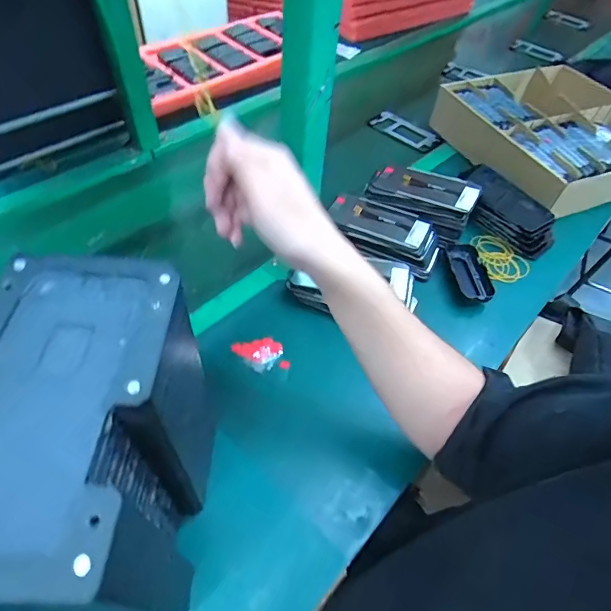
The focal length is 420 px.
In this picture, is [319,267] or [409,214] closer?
[319,267]

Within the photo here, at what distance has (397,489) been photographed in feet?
1.48

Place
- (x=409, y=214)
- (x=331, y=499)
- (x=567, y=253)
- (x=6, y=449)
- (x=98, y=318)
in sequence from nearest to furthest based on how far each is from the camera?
(x=6, y=449) → (x=98, y=318) → (x=331, y=499) → (x=409, y=214) → (x=567, y=253)

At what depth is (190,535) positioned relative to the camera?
1.346 feet

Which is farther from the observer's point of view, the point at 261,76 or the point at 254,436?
the point at 261,76

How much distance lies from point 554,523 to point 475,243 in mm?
551

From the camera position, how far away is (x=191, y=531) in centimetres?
41.2

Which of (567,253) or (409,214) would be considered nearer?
(409,214)

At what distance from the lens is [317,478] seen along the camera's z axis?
465mm

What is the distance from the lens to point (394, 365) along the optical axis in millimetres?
362

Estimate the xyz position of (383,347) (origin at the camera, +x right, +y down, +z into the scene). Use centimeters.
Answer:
(6.7, 3.6, 35.8)

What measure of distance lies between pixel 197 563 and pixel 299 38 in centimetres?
50.8

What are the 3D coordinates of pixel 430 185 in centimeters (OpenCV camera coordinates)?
(19.8, -19.0, 66.1)

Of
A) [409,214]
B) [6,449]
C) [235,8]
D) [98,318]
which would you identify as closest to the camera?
[6,449]

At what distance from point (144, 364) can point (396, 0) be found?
1367 mm

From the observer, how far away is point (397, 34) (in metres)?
1.35

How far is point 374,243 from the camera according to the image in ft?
2.09

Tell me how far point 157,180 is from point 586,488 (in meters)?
0.79

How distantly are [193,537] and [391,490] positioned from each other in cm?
20.8

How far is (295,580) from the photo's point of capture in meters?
0.39

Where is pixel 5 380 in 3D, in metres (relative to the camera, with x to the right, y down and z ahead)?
(-0.165, 0.041, 0.230)

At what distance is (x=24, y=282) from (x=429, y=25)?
154.5 cm

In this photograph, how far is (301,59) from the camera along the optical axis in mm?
415
